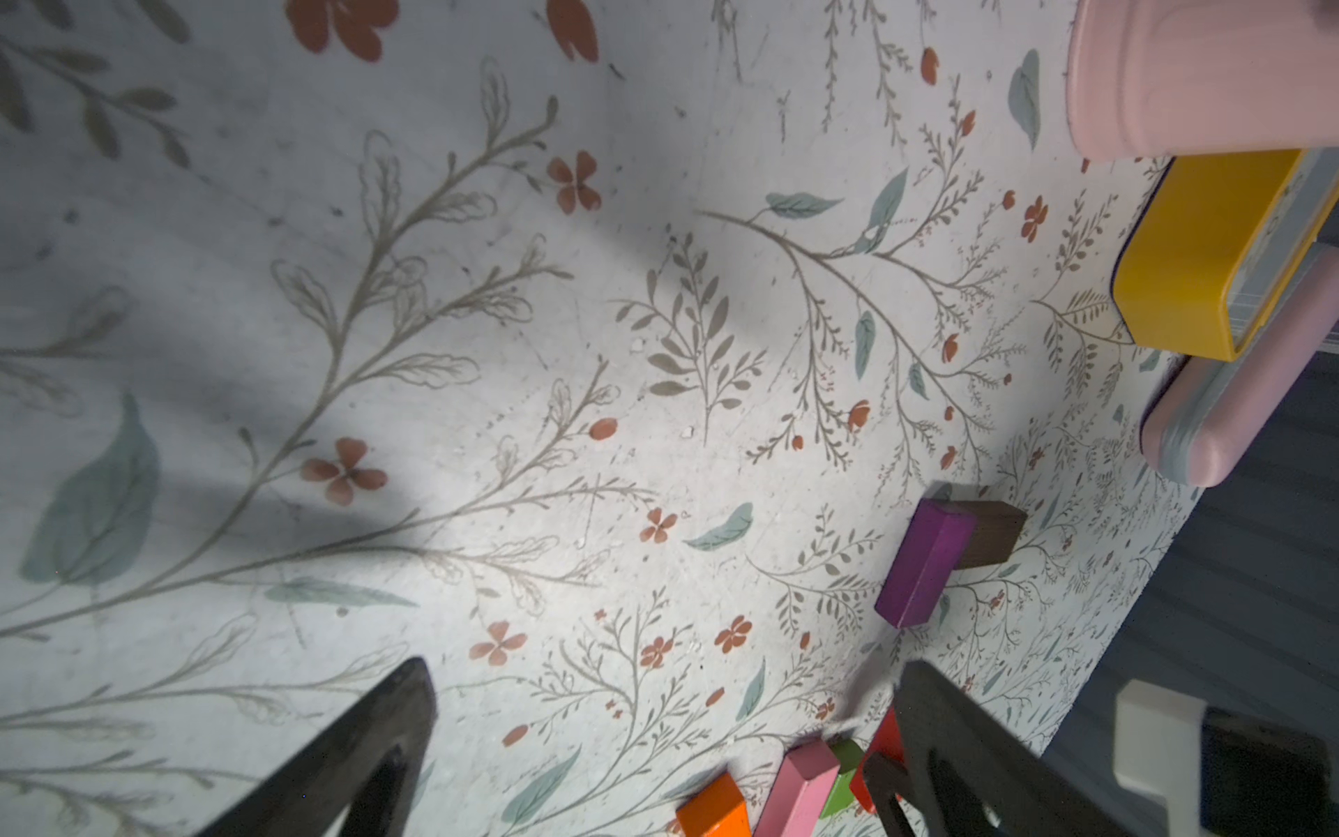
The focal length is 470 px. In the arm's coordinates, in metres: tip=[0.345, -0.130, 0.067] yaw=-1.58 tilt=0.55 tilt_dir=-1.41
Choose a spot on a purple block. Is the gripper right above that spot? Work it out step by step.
Purple block: pixel (941, 527)
Going straight down, the gripper lands at: (580, 548)
Offset right in the picture ≈ 0.163 m
Offset up in the picture ≈ -0.039 m (as if seen from straight overhead; perspective puts the point's pixel above the landing spot)
Picture right, in the arm's axes = (cos(yaw), sin(yaw)) = (cos(-1.58), sin(-1.58)) = (-0.009, -1.000)
Picture up, in the arm's axes = (-sin(yaw), cos(yaw)) = (1.000, -0.009)
Move = offset right × picture right + offset up × picture up = 0.163 × (-0.009, -1.000) + (-0.039) × (1.000, -0.009) = (-0.040, -0.163) m
Goal = tip + move = (0.345, -0.130) + (-0.040, -0.163) = (0.305, -0.293) m
Distance to move = √((-0.040)² + (-0.163)²) = 0.168 m
Lined up (within 0.02 m)? 0.168 ≥ 0.02, so no
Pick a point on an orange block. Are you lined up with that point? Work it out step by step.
Orange block: pixel (708, 806)
Going straight down, the gripper lands at: (580, 548)
Offset right in the picture ≈ 0.047 m
Offset up in the picture ≈ -0.144 m
Picture right, in the arm's axes = (cos(yaw), sin(yaw)) = (cos(-1.58), sin(-1.58)) = (-0.009, -1.000)
Picture up, in the arm's axes = (-sin(yaw), cos(yaw)) = (1.000, -0.009)
Move = offset right × picture right + offset up × picture up = 0.047 × (-0.009, -1.000) + (-0.144) × (1.000, -0.009) = (-0.144, -0.046) m
Goal = tip + move = (0.345, -0.130) + (-0.144, -0.046) = (0.201, -0.176) m
Distance to move = √((-0.144)² + (-0.046)²) = 0.151 m
Lined up (within 0.02 m)? 0.151 ≥ 0.02, so no
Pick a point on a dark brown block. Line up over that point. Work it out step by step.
Dark brown block: pixel (1001, 521)
Going straight down, the gripper lands at: (580, 548)
Offset right in the picture ≈ 0.215 m
Offset up in the picture ≈ -0.053 m (as if seen from straight overhead; perspective puts the point's pixel above the landing spot)
Picture right, in the arm's axes = (cos(yaw), sin(yaw)) = (cos(-1.58), sin(-1.58)) = (-0.009, -1.000)
Picture up, in the arm's axes = (-sin(yaw), cos(yaw)) = (1.000, -0.009)
Move = offset right × picture right + offset up × picture up = 0.215 × (-0.009, -1.000) + (-0.053) × (1.000, -0.009) = (-0.055, -0.215) m
Goal = tip + move = (0.345, -0.130) + (-0.055, -0.215) = (0.290, -0.345) m
Distance to move = √((-0.055)² + (-0.215)²) = 0.222 m
Lined up to begin with (within 0.02 m)? 0.222 ≥ 0.02, so no
